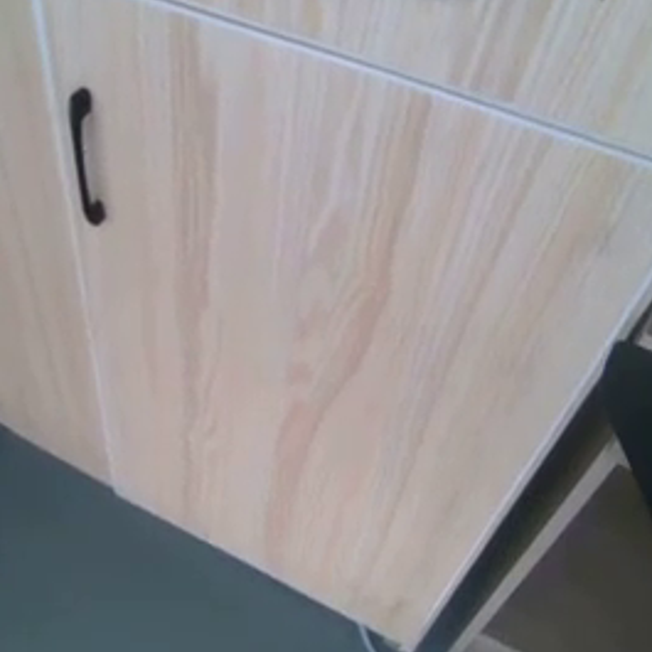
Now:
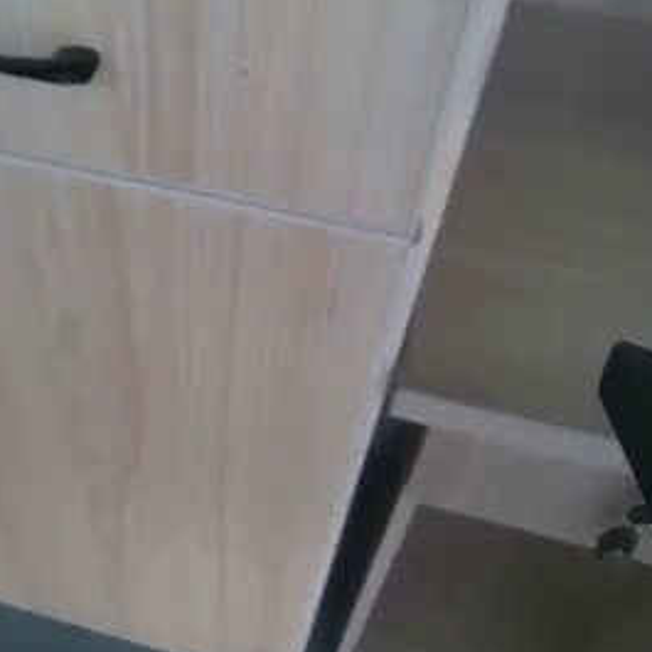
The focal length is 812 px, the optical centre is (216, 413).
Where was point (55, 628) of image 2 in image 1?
[194, 551]
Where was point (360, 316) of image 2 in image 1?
[632, 254]
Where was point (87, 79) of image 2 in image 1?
out of view
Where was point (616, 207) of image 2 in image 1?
out of view
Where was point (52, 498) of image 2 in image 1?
[249, 408]
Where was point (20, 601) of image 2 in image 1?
[175, 514]
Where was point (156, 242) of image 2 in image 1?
[452, 157]
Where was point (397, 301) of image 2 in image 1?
out of view
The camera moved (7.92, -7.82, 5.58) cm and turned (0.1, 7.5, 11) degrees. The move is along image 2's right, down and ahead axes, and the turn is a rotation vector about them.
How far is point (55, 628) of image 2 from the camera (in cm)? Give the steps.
Match in image 1: (194, 551)
Lens distortion: small
Without the rotation = (194, 551) rotated by (-0.1, -7.5, -11) degrees = (115, 566)
Disparity in y = 566 - 628 = -62 px
Pixels from centre = 566 - 413 = 153 px
Depth = (focal length * move down - pixels from centre * move ahead) / disparity = (812 * (-7.82) - 153 * 5.58) / (-62) = (-6349.84 - 853.74) / (-62) = -7203.58 / (-62) = 116.2 cm
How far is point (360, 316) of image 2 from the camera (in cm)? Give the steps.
Match in image 1: (632, 254)
Lens distortion: small
Without the rotation = (632, 254) rotated by (-0.1, -7.5, -11) degrees = (471, 201)
Disparity in y = 201 - 316 = -115 px
Pixels from centre = 201 - 413 = -212 px
Depth = (focal length * move down - pixels from centre * move ahead) / disparity = (812 * (-7.82) - (-212) * 5.58) / (-115) = (-6349.84 - (-1182.96)) / (-115) = -5166.88 / (-115) = 44.9 cm
